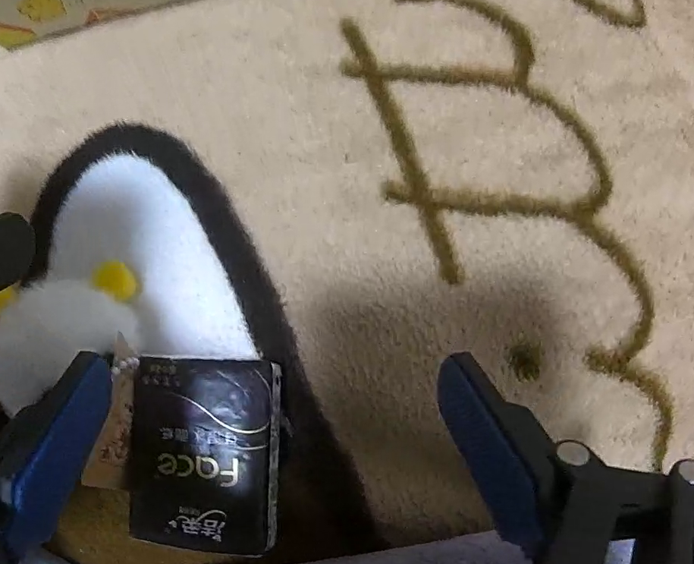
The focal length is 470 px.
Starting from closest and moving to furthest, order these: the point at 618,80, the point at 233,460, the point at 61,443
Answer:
the point at 61,443
the point at 233,460
the point at 618,80

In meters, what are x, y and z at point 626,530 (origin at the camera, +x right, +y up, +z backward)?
(0.055, -0.048, -0.069)

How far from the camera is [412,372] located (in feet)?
0.51

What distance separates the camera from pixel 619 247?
0.498 feet

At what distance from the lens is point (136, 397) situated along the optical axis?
0.455 feet

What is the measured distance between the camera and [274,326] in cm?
16.2

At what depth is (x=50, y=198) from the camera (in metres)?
0.17

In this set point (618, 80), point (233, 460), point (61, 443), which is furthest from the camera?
point (618, 80)

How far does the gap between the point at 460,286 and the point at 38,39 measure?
241mm

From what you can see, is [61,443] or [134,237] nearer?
[61,443]

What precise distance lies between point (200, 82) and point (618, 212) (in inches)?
6.85

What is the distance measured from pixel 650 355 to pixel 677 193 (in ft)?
0.21

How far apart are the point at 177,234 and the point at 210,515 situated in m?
0.10

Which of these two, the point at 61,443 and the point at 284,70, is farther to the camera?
the point at 284,70

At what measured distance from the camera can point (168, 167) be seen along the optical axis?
0.565 ft

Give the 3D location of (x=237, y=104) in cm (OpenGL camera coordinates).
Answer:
(-4.2, 7.0, -17.2)

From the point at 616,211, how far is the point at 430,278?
7.6cm

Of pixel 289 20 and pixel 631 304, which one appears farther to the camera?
pixel 289 20

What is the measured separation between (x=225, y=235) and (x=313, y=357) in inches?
2.16

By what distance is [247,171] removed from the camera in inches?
6.66

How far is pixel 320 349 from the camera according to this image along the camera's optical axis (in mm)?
160

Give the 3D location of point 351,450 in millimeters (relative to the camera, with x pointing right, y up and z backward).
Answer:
(3, -58, -156)

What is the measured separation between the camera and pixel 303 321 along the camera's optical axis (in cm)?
16.2
